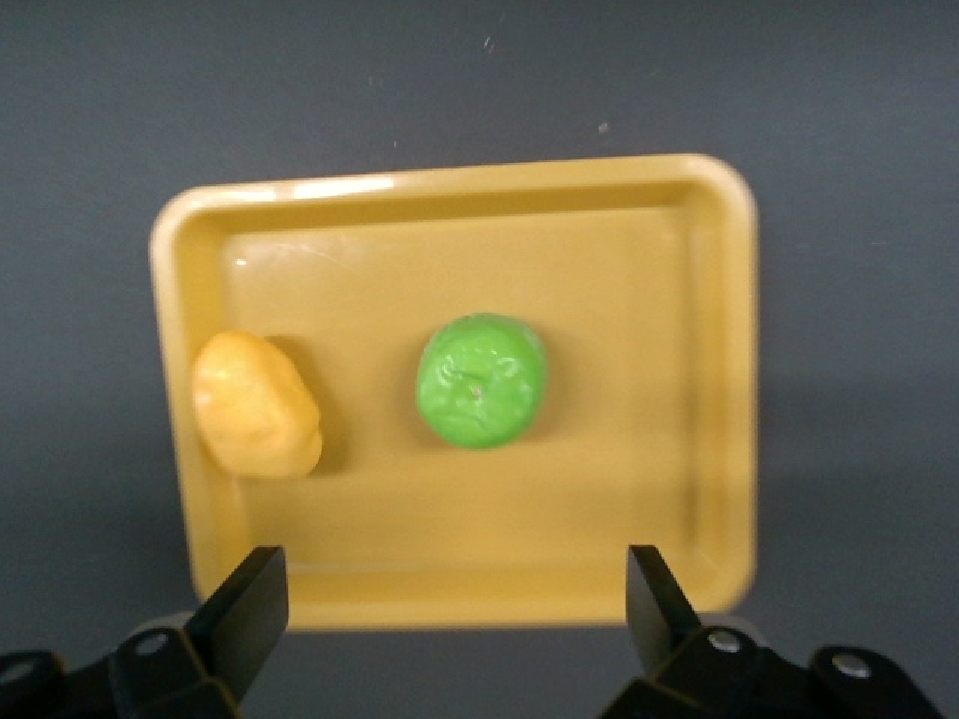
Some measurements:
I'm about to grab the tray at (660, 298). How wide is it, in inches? 12.9 in
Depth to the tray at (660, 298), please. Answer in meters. 0.332 m
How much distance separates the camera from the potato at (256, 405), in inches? 12.0 in
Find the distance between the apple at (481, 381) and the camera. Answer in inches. 11.0 in
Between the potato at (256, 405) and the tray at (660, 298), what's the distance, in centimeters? 23.0 cm
